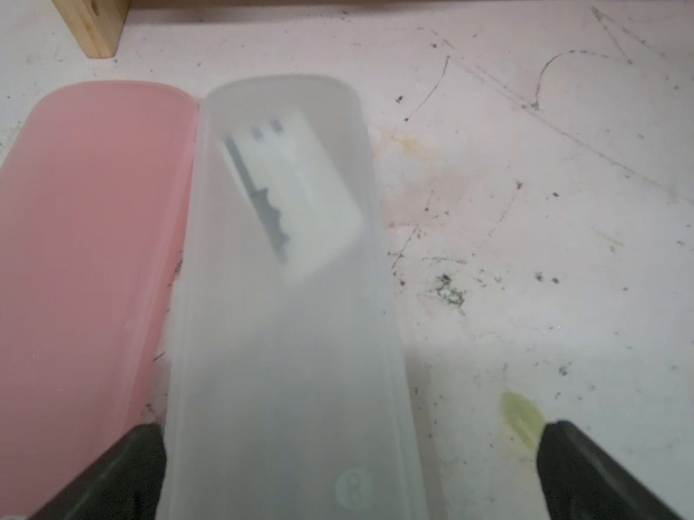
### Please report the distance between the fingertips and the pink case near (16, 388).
0.109 meters

